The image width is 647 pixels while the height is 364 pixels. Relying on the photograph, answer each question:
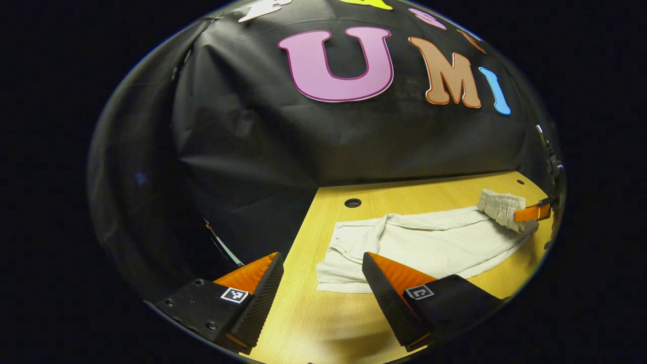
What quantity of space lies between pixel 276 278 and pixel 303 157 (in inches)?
17.66

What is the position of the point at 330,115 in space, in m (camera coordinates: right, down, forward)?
(0.021, -0.220, 0.413)

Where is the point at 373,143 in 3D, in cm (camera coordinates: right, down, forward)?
(15.1, -14.1, 45.8)

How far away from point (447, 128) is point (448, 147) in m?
0.078

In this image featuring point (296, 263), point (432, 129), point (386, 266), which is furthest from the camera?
point (432, 129)

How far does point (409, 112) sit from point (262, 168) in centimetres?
50.8

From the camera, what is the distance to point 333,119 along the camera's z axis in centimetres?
42.0

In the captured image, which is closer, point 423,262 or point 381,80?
point 423,262

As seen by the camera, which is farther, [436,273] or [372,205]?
[372,205]

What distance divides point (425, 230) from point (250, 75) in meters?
0.638

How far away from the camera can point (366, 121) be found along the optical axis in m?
0.414

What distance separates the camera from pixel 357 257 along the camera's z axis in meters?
0.257

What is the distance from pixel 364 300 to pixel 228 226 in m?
0.604

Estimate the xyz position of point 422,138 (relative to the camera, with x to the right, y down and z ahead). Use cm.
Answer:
(31.7, -16.9, 42.4)

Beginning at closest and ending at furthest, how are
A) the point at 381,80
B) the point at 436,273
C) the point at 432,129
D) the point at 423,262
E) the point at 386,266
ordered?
1. the point at 386,266
2. the point at 436,273
3. the point at 423,262
4. the point at 381,80
5. the point at 432,129

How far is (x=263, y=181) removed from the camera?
1.777 ft

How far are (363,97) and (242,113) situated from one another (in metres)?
0.354

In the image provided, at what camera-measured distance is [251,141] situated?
46.0 cm

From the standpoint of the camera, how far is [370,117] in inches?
15.90

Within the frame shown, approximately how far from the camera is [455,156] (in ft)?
1.450

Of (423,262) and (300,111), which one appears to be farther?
(300,111)

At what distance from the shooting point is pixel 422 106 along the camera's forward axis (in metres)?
0.363

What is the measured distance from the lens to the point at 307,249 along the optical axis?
31.6cm
